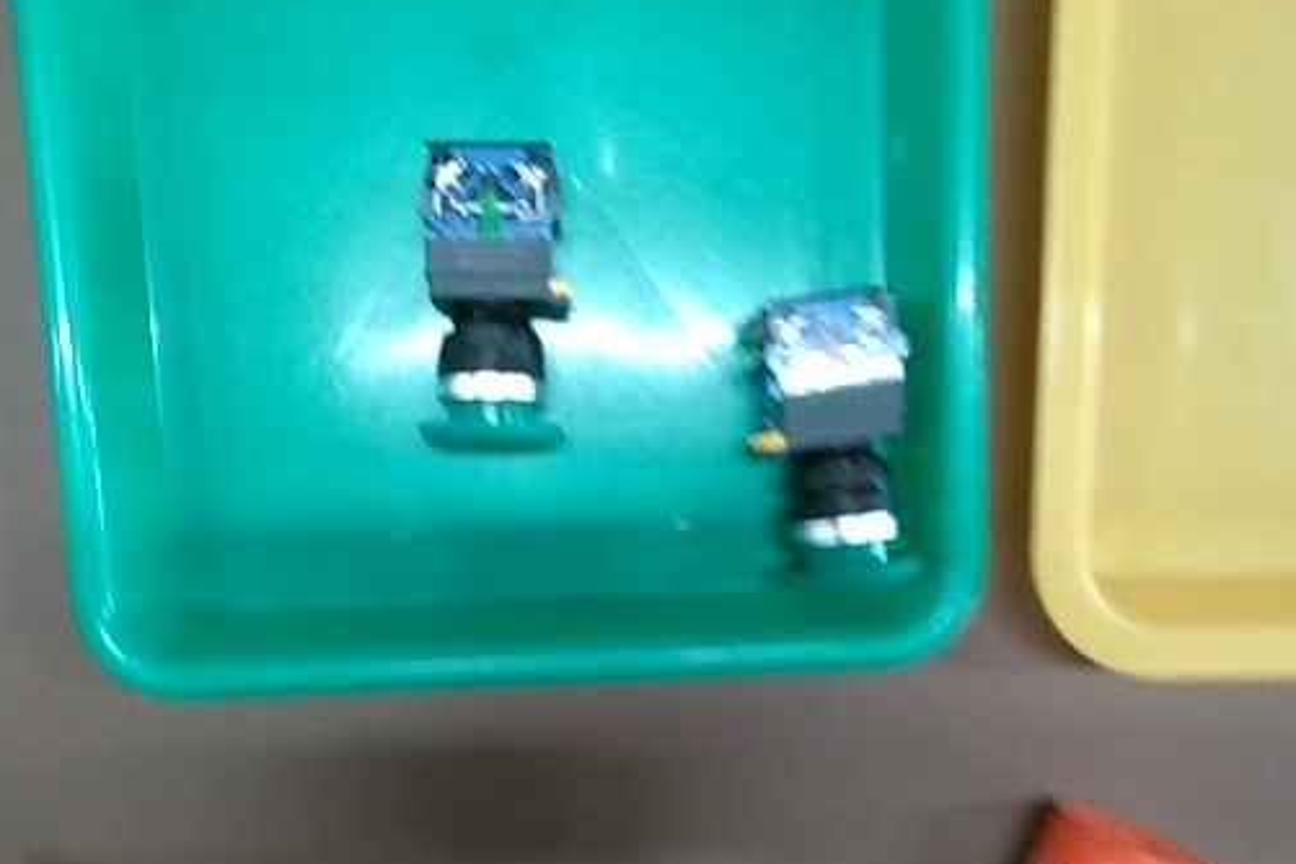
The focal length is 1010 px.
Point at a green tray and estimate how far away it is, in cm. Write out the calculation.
Position in the image: (759, 104)
Edges: (45, 313), (981, 313)
Size in pixels = 981 - 45 = 936 px
Actual size ≈ 25.0 cm
Distance from the camera = focal length * actual size / size in pixels = 1010 * 25.0 / 936 = 27.0 cm
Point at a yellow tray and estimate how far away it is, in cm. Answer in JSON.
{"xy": [1209, 472], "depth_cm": 29.4}
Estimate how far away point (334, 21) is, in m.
0.279
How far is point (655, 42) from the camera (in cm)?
28.0
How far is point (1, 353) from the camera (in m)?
0.291
